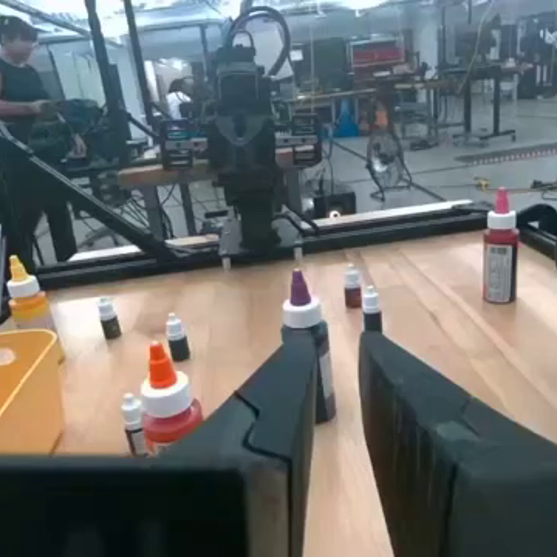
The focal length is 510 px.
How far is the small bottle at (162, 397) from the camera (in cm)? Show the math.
Physical size ≈ 2.7 cm
Opposite edges: (143, 398), (192, 396)
Size in the image = √((192 - 143)² + (398 - 396)²) = 49 px
Distance = focal length · physical size / size in the image = 510 · 2.7 / 49 = 28.1 cm
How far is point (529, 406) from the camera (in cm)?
37.2
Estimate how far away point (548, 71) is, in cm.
424.7
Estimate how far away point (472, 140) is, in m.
4.355
